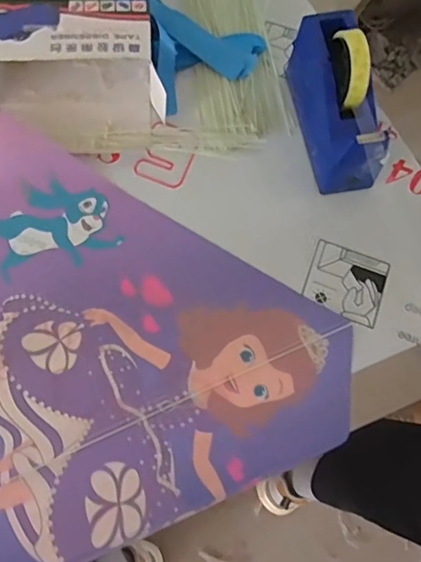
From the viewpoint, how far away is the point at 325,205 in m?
0.647

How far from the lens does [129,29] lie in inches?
25.31

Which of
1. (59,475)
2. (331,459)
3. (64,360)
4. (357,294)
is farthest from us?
(331,459)

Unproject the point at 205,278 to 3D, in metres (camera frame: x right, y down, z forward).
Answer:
(-0.007, -0.002, 0.601)

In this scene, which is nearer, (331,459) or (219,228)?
(219,228)

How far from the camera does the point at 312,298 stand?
601 mm

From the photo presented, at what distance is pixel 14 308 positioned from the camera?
1.871ft

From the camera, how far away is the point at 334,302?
1.977 feet

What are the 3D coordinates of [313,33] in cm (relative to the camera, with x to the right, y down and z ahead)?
(12.4, -30.0, 64.0)

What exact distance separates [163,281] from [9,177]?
24.4cm

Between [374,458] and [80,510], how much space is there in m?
0.480

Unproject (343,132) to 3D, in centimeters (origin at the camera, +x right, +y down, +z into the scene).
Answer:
(15.2, -16.9, 59.5)

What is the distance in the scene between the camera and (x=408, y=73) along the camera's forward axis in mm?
1279

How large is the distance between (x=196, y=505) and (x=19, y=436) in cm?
20.7

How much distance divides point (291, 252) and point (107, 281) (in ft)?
0.750

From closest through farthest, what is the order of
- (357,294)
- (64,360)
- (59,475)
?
(59,475) → (64,360) → (357,294)

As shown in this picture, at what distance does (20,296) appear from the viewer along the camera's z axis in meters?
0.577

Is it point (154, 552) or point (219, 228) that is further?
point (154, 552)

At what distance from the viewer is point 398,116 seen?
1314 mm

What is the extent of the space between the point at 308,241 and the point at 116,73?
36.3 centimetres

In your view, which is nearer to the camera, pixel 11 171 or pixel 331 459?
pixel 11 171

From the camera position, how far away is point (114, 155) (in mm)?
661

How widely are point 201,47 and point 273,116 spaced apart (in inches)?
5.39
